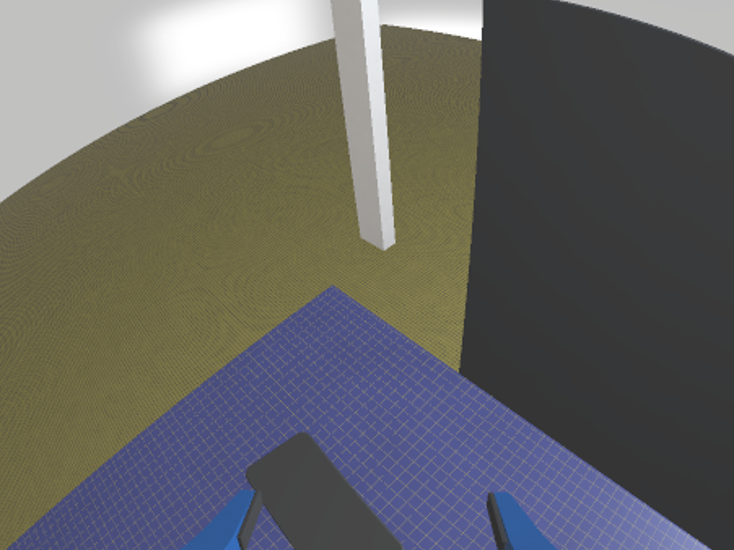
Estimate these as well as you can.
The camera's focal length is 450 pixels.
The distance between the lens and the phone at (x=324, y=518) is 35.6 cm.
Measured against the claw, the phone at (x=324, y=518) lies left.
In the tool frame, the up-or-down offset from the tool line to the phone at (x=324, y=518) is 17.7 cm down.
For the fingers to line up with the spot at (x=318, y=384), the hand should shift 7.3 cm to the left.
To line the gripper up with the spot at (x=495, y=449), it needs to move 10.0 cm to the right.
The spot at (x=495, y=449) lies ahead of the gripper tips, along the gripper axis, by 23.5 cm.
